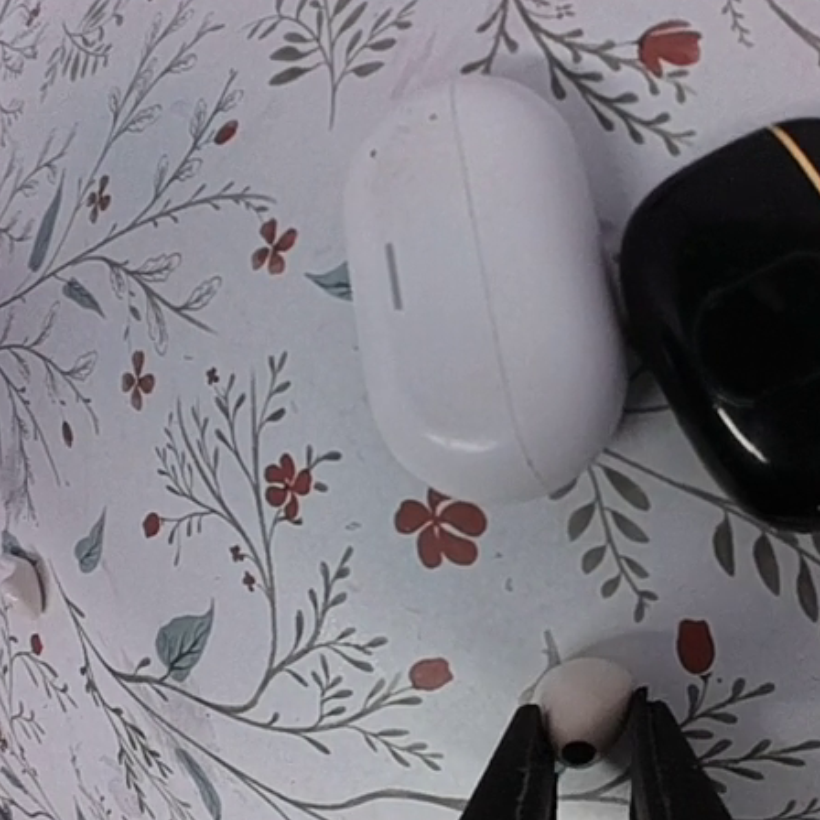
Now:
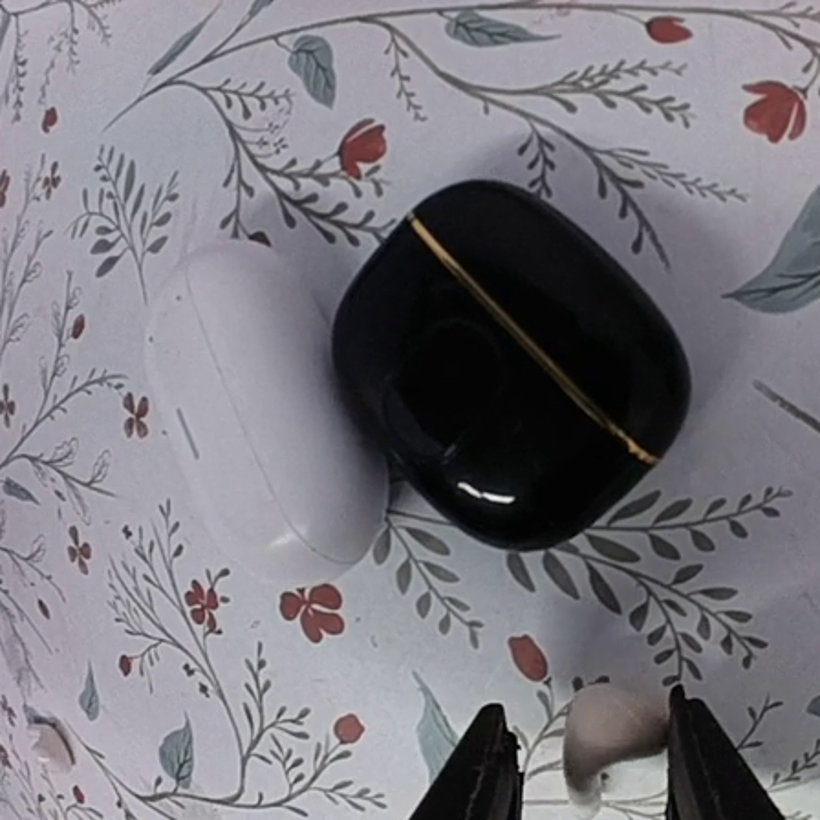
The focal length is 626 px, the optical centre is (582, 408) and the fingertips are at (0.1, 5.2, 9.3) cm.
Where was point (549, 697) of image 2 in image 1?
[699, 693]
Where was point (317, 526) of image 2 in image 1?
[548, 434]
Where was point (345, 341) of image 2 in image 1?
[644, 237]
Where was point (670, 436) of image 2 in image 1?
out of view
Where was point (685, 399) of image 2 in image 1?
out of view
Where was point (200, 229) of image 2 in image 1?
[432, 67]
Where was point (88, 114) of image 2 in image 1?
out of view
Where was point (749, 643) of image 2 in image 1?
out of view
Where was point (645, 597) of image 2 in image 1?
out of view
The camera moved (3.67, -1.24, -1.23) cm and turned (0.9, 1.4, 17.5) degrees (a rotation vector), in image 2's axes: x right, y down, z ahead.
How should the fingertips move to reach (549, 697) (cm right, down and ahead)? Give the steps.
In image 1: (699, 693)
Lens distortion: too large to triangulate
Depth by eye ≈ 10.7 cm
Right of the camera ≈ -0.6 cm
Down from the camera ≈ 5.3 cm
Offset = (right, down, depth) − fingertips = (-0.6, 5.3, 10.7) − (0.1, 5.2, 9.3) = (-0.7, 0.1, 1.4) cm
Between the fingers? maybe
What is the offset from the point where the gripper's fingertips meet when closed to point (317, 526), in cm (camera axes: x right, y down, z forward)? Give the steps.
In image 1: (548, 434)
Lens distortion: too large to triangulate
Depth by eye ≈ 9.2 cm
Right of the camera ≈ -4.2 cm
Down from the camera ≈ 1.9 cm
Offset = (right, down, depth) − fingertips = (-4.2, 1.9, 9.2) − (0.1, 5.2, 9.3) = (-4.3, -3.3, -0.1) cm
Between the fingers? no
